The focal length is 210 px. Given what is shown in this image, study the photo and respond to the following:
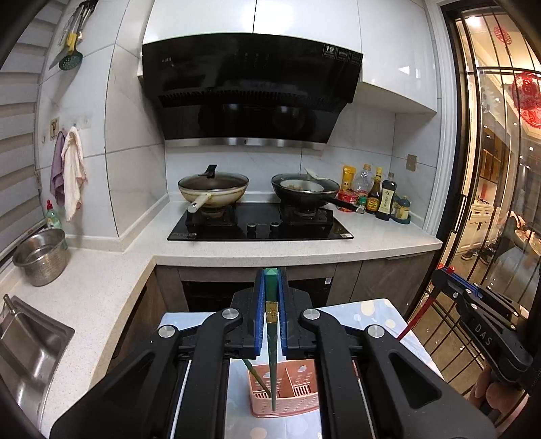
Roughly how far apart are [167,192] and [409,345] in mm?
1332

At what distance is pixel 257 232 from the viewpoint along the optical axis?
0.832 metres

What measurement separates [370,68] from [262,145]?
0.678 meters

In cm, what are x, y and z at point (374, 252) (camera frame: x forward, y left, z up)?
(74.7, -40.8, -13.2)

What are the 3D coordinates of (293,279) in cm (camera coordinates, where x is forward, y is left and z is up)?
(75.3, -8.4, -22.6)

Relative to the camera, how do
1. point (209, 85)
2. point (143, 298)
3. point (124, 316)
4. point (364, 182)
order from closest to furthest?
1. point (124, 316)
2. point (143, 298)
3. point (209, 85)
4. point (364, 182)

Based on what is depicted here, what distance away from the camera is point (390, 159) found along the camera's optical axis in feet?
4.033

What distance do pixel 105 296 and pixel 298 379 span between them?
1.723ft

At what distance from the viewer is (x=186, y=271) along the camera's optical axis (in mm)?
682

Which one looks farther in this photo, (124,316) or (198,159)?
(198,159)

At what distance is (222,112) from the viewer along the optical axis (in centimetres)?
88.3

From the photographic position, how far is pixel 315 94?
729mm

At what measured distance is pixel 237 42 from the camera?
548 mm

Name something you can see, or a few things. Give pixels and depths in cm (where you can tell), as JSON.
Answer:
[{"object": "sink", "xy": [26, 344]}, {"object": "pale patterned cloth", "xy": [378, 314], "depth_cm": 51.0}, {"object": "pink slotted utensil basket", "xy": [287, 398]}, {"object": "L-shaped counter", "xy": [388, 236], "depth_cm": 86.2}, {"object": "red chopstick", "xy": [416, 320], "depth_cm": 16.8}, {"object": "green chopstick", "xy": [271, 337]}]

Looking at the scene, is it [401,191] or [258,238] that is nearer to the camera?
[258,238]

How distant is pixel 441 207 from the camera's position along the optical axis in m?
0.816

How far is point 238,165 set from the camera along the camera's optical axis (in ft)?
3.728

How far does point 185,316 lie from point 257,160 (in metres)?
0.902
